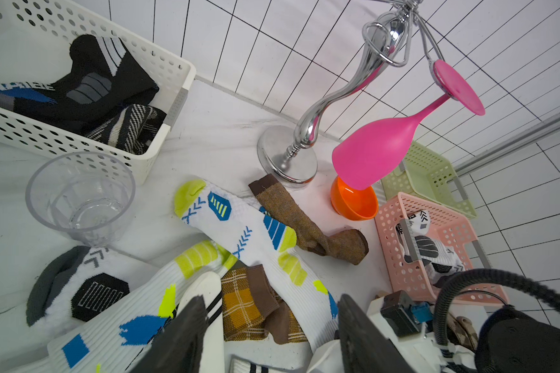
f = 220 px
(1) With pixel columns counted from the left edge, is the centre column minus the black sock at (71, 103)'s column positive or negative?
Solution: positive
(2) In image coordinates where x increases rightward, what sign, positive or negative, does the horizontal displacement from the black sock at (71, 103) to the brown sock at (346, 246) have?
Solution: positive
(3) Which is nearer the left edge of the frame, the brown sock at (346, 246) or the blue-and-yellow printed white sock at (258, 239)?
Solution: the blue-and-yellow printed white sock
